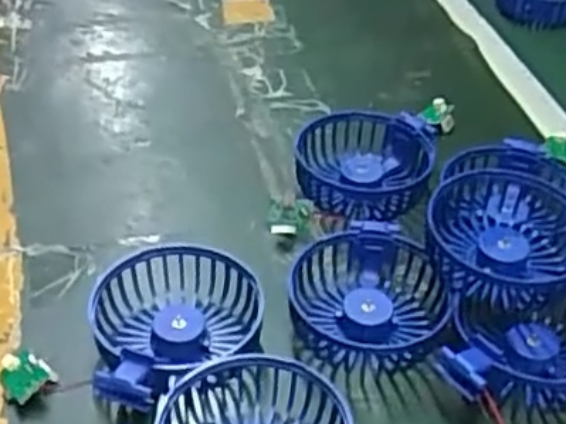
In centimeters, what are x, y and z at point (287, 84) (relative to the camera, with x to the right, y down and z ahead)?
(0.4, -9.6, 67.0)

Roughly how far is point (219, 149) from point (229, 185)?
3.5cm

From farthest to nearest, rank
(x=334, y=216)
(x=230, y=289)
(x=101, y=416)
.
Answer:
(x=334, y=216), (x=230, y=289), (x=101, y=416)

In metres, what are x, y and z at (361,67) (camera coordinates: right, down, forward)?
(0.061, -0.111, 0.684)

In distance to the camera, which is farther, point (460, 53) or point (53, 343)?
point (460, 53)

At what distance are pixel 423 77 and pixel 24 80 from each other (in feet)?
0.989

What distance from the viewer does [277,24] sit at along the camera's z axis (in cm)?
72.8

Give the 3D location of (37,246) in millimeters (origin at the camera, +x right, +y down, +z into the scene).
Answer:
(-144, 20, 524)

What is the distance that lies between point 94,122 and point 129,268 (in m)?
0.182

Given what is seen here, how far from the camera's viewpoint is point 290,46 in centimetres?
70.5

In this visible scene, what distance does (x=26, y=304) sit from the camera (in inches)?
19.26

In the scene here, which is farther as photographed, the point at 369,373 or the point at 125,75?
the point at 125,75

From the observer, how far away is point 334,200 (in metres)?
0.548

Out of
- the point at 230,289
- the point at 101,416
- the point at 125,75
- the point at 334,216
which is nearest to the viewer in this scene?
the point at 101,416

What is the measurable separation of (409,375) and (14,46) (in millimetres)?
411

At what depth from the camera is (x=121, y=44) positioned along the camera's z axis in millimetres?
710

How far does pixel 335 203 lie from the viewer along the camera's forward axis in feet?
1.804

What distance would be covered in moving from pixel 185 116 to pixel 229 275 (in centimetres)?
17.9

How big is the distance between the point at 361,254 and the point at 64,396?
0.602 ft

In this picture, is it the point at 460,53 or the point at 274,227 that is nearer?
the point at 274,227

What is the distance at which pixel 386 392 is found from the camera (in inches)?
17.72

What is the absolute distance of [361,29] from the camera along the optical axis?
2.294ft

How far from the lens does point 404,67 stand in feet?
2.254
